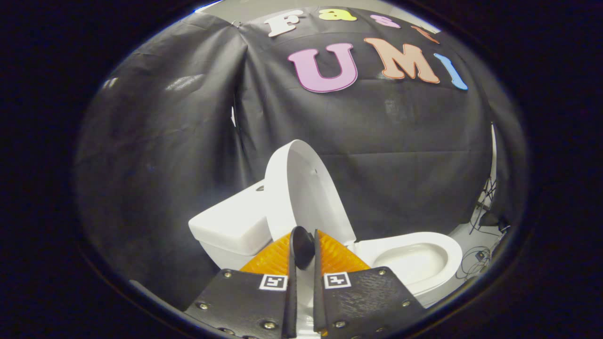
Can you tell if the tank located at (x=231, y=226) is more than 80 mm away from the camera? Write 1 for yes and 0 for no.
1
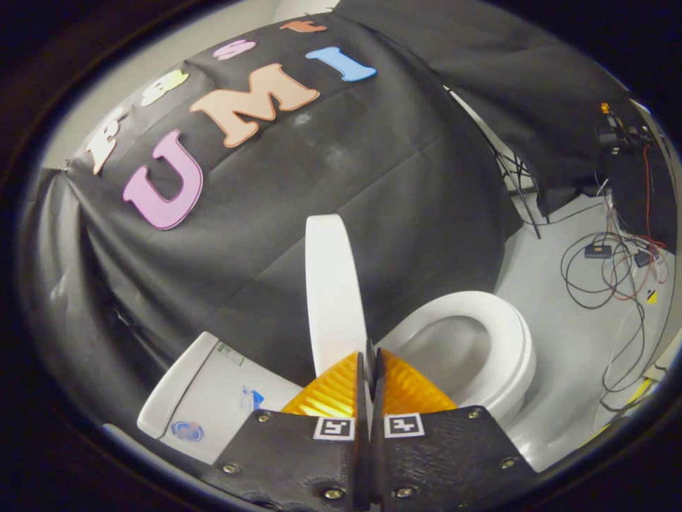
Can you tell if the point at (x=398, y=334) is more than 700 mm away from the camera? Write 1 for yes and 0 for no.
0
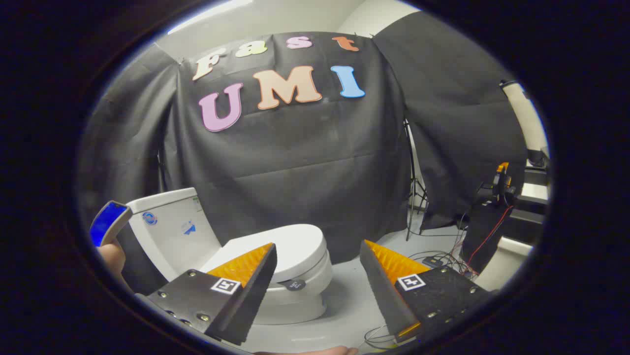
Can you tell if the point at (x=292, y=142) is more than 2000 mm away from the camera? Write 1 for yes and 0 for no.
0
